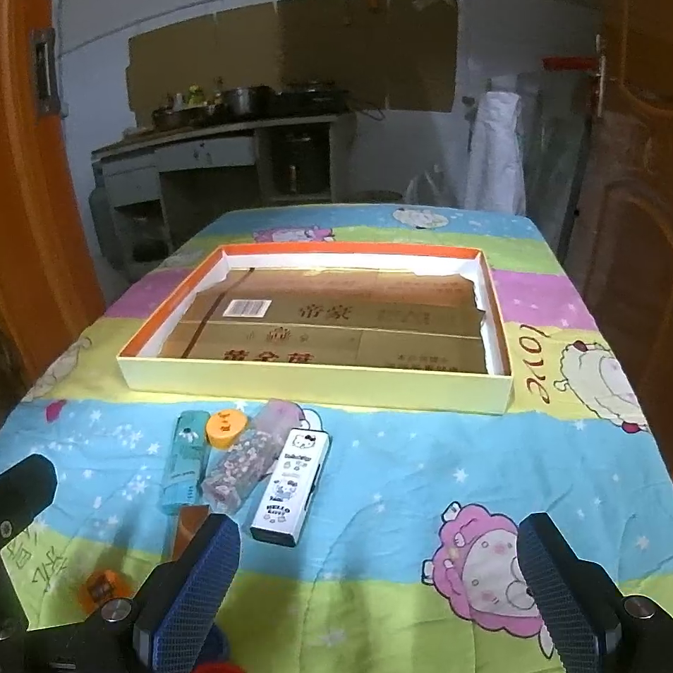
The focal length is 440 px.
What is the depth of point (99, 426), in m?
0.29
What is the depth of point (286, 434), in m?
0.28
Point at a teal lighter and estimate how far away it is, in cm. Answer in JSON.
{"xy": [178, 461], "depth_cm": 25.2}
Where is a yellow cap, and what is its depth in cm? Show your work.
Location: (225, 427)
Edge pixels: (209, 444), (238, 409)
Span in the image = √((238 - 209)² + (444 - 409)²) = 45 px
True span ≈ 3.0 cm
Distance from the camera = focal length × true span / span in the image = 440 × 3.0 / 45 = 29.3 cm
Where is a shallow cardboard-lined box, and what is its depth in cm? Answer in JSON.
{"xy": [311, 389], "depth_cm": 29.6}
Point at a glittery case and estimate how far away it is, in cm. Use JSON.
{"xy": [249, 463], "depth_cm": 24.4}
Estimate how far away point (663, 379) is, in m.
0.65
